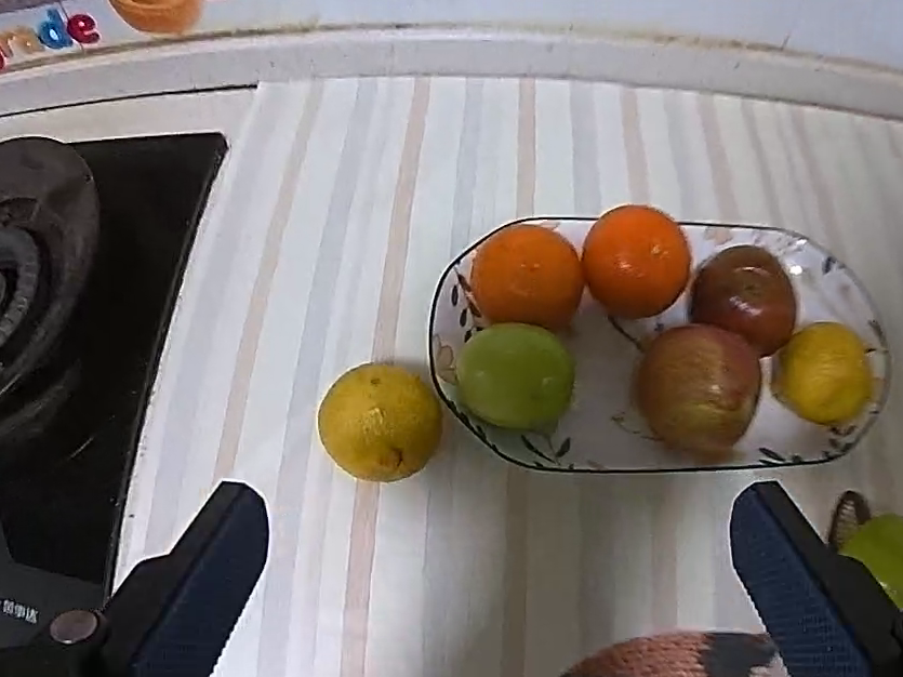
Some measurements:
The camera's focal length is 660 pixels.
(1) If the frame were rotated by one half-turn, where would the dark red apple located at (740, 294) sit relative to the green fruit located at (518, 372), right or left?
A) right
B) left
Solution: B)
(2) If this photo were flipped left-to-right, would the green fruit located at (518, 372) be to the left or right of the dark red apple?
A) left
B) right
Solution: B)
